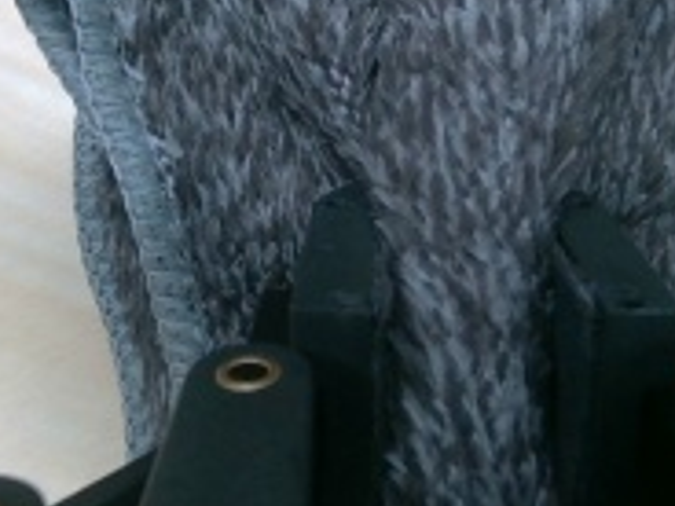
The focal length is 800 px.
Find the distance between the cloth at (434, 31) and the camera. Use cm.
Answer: 10
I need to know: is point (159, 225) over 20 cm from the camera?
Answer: no
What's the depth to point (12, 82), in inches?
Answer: 7
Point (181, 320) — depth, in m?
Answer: 0.10
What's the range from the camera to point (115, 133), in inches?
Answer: 4
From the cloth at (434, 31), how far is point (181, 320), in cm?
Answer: 5
